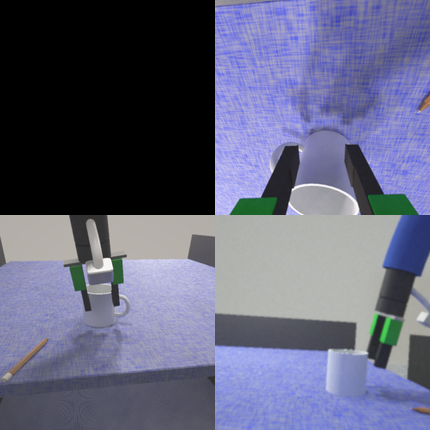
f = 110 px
**Question:** Find out if the mug at column 321, row 172 is farther than 8.2 centimetres from the camera
**Answer:** yes

**Question:** Tell me the distance from the viewpoint to the point at column 317, row 65. Use centimeters. A rough figure will do. Use a full sentence.
**Answer:** Relative to the camera, the point at column 317, row 65 sits at a depth of 14 centimetres.

**Question:** Report the depth value at the point at column 240, row 175. Use centimeters. A rough figure will do. Use a full sentence.
**Answer:** Along the camera's viewing axis, the point at column 240, row 175 is 28 centimetres out.

**Question:** Which is at less depth: the point at column 243, row 106 or the point at column 397, row 101? Use a full sentence.
**Answer:** Looking at the point at column 243, row 106 and the point at column 397, row 101, the camera sits closer to the point at column 397, row 101.

**Question:** how far is the point at column 324, row 202 from the mug at column 321, row 172 in real life
Use centimeters. A rough figure will do. Use a full sentence.
**Answer:** distance from the mug at column 321, row 172 to the point at column 324, row 202 is roughly 8 centimetres

**Question:** What distance is the point at column 419, row 82 from the camera at? Use centimeters. A rough figure will do. Use a full sentence.
**Answer:** From the viewpoint of this photo, the point at column 419, row 82 is 13 centimetres away.

**Question:** Where along the depth axis is the point at column 297, row 161, counting from the camera? Use centimeters. A rough figure will do. Use a full sentence.
**Answer:** The point at column 297, row 161 sits 11 centimetres from the camera.

**Question:** Determine the distance from the point at column 243, row 106 to the point at column 317, row 65. Use centimeters. A rough figure will do. Use a full sentence.
**Answer:** The distance of the point at column 243, row 106 from the point at column 317, row 65 is about 14 centimetres.

